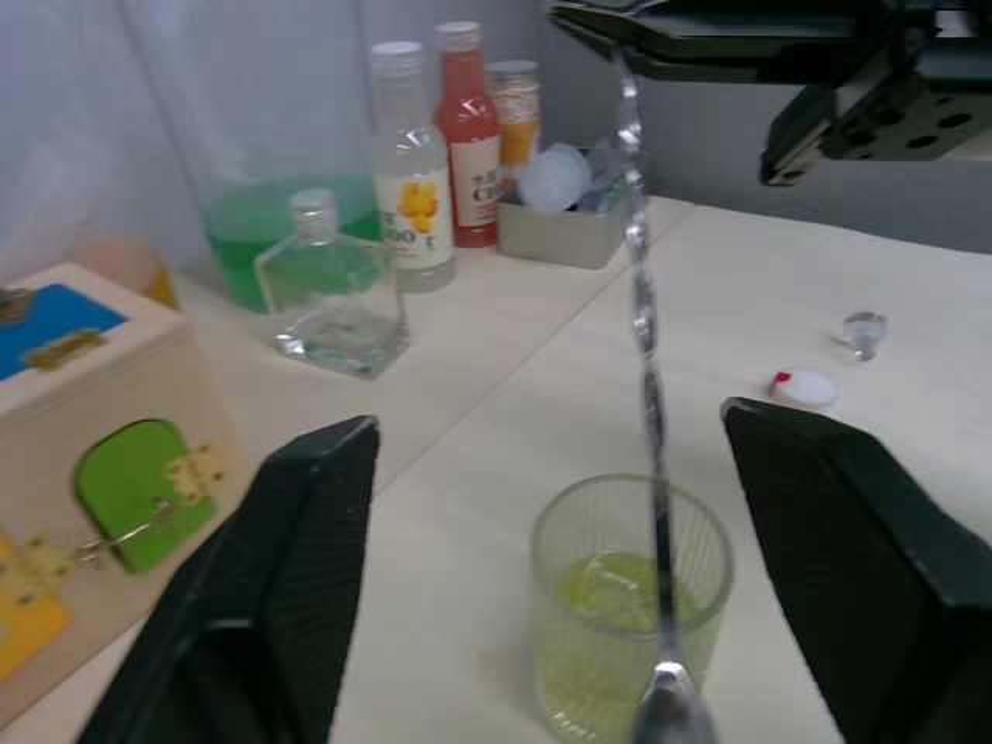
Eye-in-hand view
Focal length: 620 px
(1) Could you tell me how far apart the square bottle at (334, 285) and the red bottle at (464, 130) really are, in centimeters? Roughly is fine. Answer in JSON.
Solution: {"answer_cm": 23}
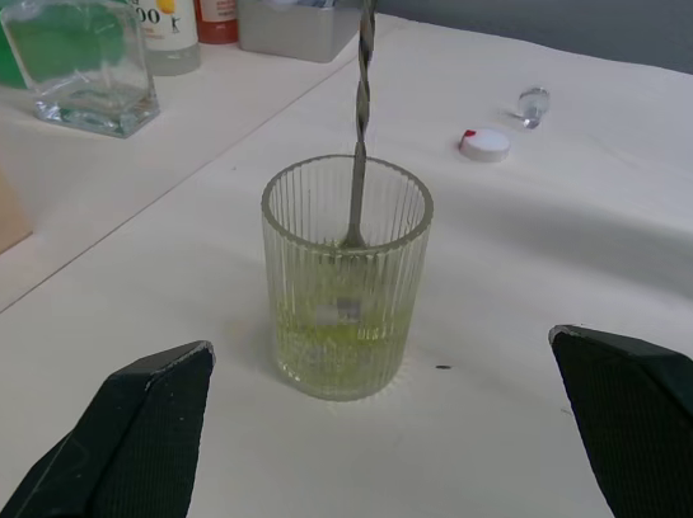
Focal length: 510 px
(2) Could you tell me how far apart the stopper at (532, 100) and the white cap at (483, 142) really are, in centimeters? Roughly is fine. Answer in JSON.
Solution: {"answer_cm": 8}
